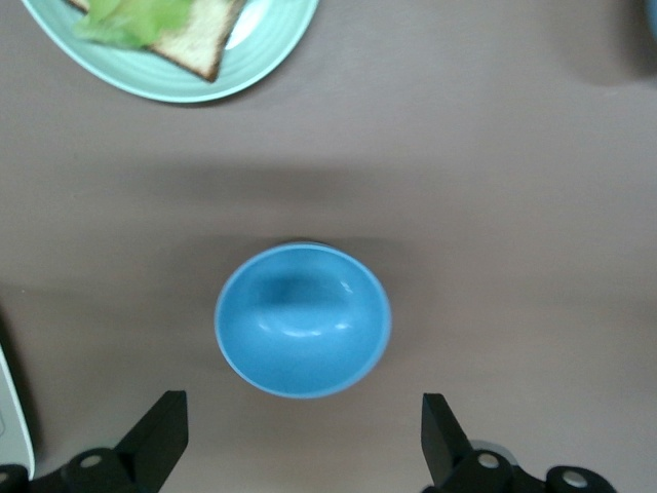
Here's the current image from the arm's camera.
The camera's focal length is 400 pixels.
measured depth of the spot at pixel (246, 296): 12 inches.
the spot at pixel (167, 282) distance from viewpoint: 13 inches.
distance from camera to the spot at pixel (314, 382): 13 inches.
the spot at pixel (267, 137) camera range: 12 inches.
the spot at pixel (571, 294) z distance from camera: 15 inches.
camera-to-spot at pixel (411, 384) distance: 16 inches.
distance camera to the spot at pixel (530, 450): 17 inches.
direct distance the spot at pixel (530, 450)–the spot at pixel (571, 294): 8 inches.
